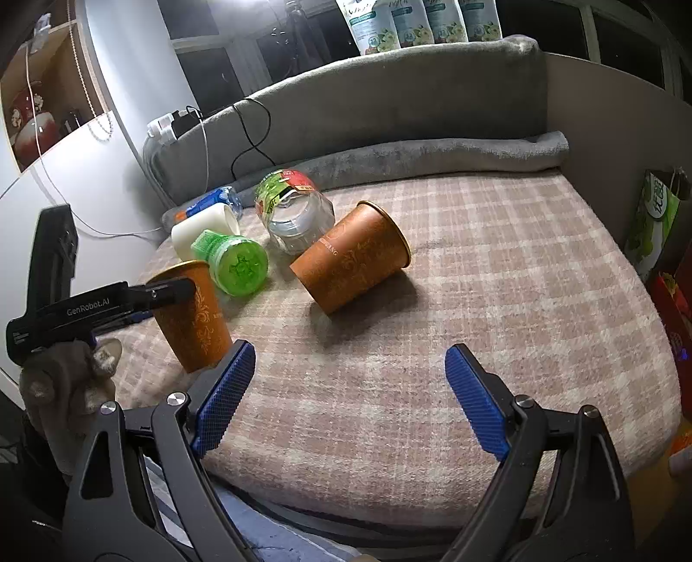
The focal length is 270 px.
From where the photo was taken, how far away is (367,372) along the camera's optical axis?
0.598ft

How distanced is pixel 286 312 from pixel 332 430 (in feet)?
0.411

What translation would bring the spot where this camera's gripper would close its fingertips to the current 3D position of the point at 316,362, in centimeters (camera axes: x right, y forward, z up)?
(-2.6, 7.1, -3.3)

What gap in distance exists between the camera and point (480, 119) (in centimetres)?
32.1

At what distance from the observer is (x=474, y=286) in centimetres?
20.7

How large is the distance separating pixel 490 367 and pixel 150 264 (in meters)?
0.629

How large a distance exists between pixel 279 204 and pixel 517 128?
0.375 meters

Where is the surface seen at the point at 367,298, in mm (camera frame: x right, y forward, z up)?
(17, 233, -21)

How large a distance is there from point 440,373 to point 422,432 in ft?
0.139

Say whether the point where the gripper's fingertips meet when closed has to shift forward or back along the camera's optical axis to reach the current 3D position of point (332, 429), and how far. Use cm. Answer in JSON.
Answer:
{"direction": "forward", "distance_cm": 2.9}

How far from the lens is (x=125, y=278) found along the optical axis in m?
0.473

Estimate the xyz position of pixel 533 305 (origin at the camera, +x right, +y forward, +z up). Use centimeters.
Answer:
(14.7, 17.2, -2.5)

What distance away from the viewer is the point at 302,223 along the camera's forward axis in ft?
0.944

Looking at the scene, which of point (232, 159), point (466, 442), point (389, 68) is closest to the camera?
point (466, 442)

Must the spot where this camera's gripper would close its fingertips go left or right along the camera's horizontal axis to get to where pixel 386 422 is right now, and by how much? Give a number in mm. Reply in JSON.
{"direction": "right", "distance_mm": 24}

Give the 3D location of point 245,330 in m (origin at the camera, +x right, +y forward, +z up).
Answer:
(-0.102, 0.249, -0.057)

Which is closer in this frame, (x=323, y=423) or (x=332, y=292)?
(x=323, y=423)

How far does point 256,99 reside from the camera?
1.201ft

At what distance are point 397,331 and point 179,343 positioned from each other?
177mm

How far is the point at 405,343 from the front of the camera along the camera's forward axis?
0.190 metres

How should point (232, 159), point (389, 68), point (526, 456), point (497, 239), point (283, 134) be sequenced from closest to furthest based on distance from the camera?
point (526, 456) < point (497, 239) < point (389, 68) < point (283, 134) < point (232, 159)

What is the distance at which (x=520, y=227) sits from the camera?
0.783ft

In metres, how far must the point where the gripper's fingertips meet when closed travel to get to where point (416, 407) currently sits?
0.070

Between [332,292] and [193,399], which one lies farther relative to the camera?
[332,292]

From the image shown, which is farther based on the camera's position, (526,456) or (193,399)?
(193,399)

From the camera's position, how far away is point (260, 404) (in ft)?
0.607

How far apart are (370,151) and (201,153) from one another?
0.355 metres
